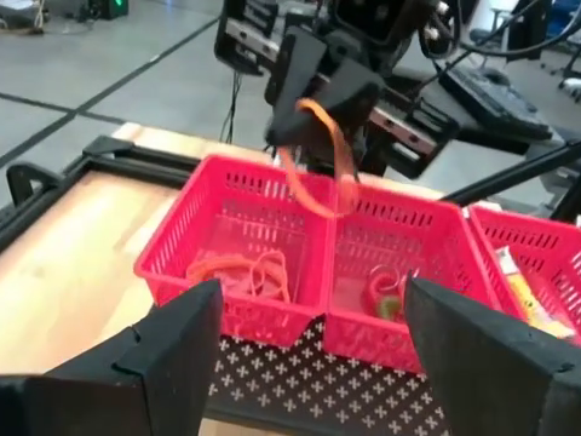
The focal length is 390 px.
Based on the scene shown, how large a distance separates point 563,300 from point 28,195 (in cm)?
64.8

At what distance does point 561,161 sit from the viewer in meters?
0.516

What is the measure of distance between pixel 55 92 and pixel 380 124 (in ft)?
9.733

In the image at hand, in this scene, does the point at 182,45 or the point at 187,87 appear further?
the point at 182,45

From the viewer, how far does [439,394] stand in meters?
0.089

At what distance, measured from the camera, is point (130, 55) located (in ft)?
11.174

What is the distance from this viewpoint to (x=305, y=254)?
1.071ft

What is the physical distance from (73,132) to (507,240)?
2457 mm

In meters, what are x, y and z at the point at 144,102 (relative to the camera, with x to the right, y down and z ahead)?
(-1.030, -0.815, 2.732)

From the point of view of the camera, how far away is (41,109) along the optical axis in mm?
2400

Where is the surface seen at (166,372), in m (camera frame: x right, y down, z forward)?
(-0.021, 0.026, 0.066)

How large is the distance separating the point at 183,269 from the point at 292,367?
104mm

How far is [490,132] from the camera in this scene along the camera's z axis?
0.879 metres

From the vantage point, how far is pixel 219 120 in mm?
2698

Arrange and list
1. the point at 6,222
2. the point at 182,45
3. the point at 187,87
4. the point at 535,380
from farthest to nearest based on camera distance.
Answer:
the point at 182,45
the point at 187,87
the point at 6,222
the point at 535,380

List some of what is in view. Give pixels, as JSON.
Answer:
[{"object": "orange rubber band", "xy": [327, 153]}]

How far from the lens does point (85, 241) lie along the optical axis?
0.482 metres
